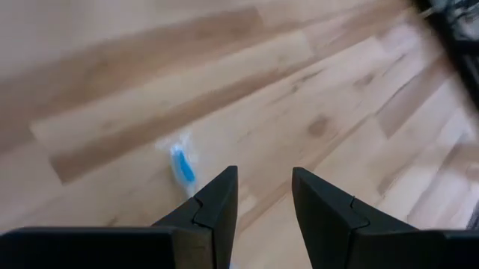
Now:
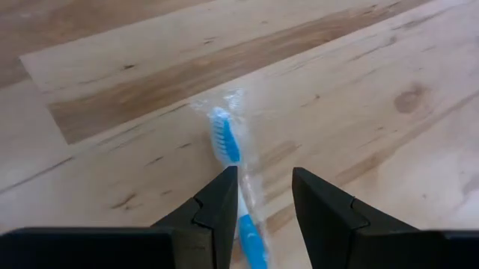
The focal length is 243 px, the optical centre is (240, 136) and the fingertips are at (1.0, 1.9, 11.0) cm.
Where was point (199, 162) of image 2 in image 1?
[164, 189]
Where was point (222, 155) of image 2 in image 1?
[182, 178]
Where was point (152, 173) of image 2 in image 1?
[130, 200]
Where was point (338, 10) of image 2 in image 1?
[252, 74]
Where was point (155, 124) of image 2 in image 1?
[129, 162]
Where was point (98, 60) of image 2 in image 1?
[86, 122]
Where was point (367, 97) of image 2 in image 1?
[286, 128]
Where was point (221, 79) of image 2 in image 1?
[176, 126]
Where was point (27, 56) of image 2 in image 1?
[37, 124]
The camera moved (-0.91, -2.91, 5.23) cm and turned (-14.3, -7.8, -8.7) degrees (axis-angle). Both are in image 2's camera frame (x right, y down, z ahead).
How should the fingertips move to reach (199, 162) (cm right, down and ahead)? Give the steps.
Same point in image 1: (164, 189)
Lens distortion: small
Corrected for the turn = (164, 189) rotated by (14.3, 7.8, 8.7) degrees = (198, 118)
Parallax in y = 118 - 162 = -44 px
Pixels from centre = 118 - 136 = -18 px
Depth = (focal length · move down - pixels from centre · move ahead) / parallax = (243 · (-2.91) - (-18) · 5.23) / (-44) = (-707.13 - (-94.14)) / (-44) = -612.99 / (-44) = 13.9 cm
Right of the camera = (x - centre x) · depth / focal length = (199 - 240) · 13.9 / 243 = -2.3 cm
Down from the camera = (y - centre y) · depth / focal length = (162 - 136) · 13.9 / 243 = 1.5 cm
From the fingertips = (right, down, depth) - fingertips = (-2.3, 1.5, 13.9) - (1.0, 1.9, 11.0) = (-3.3, -0.4, 2.9) cm
Between the fingers? no
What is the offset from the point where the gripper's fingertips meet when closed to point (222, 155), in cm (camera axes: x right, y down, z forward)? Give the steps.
Same point in image 1: (182, 178)
Lens distortion: small
Corrected for the turn = (182, 178) rotated by (14.3, 7.8, 8.7) degrees = (215, 110)
Parallax in y = 110 - 155 = -45 px
Pixels from centre = 110 - 136 = -26 px
Depth = (focal length · move down - pixels from centre · move ahead) / parallax = (243 · (-2.91) - (-26) · 5.23) / (-45) = (-707.13 - (-135.98)) / (-45) = -571.15 / (-45) = 12.7 cm
Right of the camera = (x - centre x) · depth / focal length = (222 - 240) · 12.7 / 243 = -0.9 cm
Down from the camera = (y - centre y) · depth / focal length = (155 - 136) · 12.7 / 243 = 1.0 cm
From the fingertips = (right, down, depth) - fingertips = (-0.9, 1.0, 12.7) - (1.0, 1.9, 11.0) = (-1.9, -0.9, 1.7) cm
Between the fingers? no
